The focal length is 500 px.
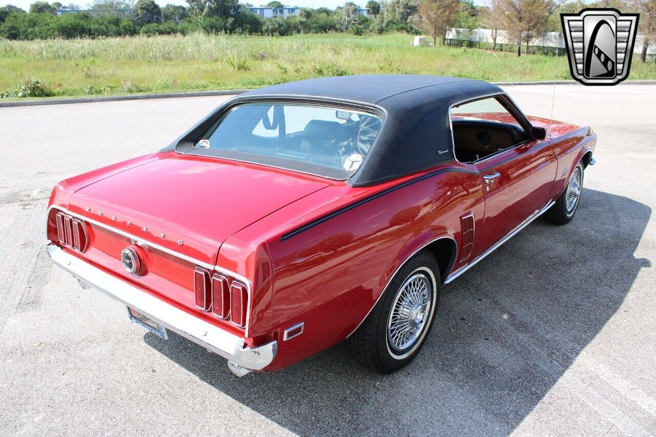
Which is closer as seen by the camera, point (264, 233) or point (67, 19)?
point (264, 233)

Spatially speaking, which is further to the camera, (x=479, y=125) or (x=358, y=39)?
(x=358, y=39)

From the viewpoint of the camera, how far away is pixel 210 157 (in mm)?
3309

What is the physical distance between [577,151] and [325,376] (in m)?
3.54

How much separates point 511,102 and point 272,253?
2815mm

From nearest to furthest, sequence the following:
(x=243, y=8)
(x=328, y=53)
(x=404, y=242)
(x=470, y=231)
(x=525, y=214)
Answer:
(x=404, y=242), (x=470, y=231), (x=525, y=214), (x=328, y=53), (x=243, y=8)

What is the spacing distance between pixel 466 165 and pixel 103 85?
662 inches

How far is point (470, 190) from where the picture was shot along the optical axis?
3.25 metres

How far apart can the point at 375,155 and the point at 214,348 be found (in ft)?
4.38

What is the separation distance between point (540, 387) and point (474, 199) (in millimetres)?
1197

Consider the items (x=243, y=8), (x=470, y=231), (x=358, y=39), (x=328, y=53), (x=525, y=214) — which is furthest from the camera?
(x=243, y=8)

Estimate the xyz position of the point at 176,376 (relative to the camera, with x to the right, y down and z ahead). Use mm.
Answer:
(-888, 925, 2920)

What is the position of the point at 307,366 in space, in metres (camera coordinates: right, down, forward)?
(-0.13, 0.89, 3.03)

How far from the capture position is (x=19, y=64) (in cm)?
1984

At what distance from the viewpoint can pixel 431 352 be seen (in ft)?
10.4

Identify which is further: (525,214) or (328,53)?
(328,53)

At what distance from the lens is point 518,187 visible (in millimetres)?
3855

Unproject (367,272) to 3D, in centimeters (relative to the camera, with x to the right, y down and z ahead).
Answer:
(20, 27, 250)

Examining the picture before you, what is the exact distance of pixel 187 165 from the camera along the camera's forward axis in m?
3.19

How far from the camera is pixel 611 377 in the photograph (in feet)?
9.59

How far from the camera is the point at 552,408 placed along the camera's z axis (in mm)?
2670

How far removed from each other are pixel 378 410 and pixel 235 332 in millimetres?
955

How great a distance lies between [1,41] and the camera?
23500mm
